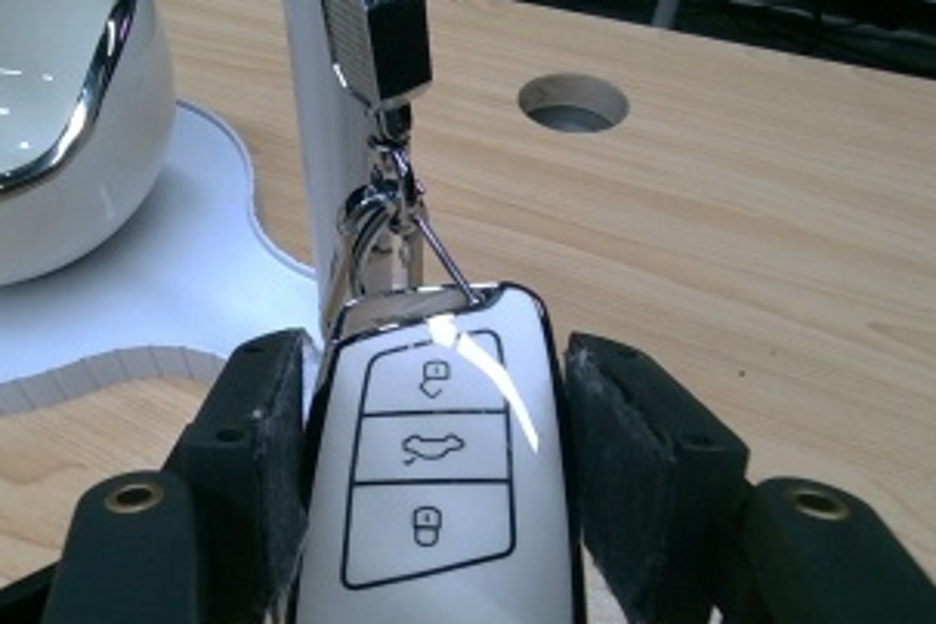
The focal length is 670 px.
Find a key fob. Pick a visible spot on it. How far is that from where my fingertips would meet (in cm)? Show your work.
Where the fingertips would meet: pixel (431, 403), depth ≈ 11.2 cm
Key fob: pixel (437, 610), depth ≈ 8.1 cm
Ahead = object depth − fingertip depth = 8.1 − 11.2 = -3.1 cm
Right of the fingertips ≈ -0.2 cm
Down from the fingertips ≈ 2.3 cm
Distance = √(ahead² + right² + down²) = √((-3.1)² + (-0.2)² + 2.3²) = 3.9 cm
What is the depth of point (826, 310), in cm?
22.5
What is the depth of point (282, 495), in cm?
8.3
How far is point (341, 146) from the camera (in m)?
0.12
